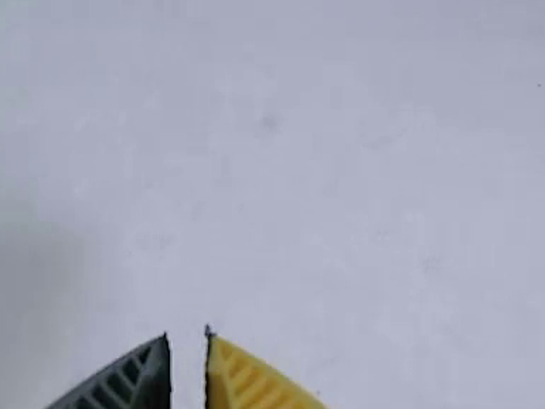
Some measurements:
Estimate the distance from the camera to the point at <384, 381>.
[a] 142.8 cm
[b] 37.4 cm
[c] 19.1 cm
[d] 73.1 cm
[c] 19.1 cm
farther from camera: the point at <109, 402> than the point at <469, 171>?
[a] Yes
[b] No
[b] No
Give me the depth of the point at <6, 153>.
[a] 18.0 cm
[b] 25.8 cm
[a] 18.0 cm
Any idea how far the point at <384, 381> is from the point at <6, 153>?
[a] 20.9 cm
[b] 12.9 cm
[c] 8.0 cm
[b] 12.9 cm
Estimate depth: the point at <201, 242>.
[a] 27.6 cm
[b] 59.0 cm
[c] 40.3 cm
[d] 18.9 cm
[d] 18.9 cm
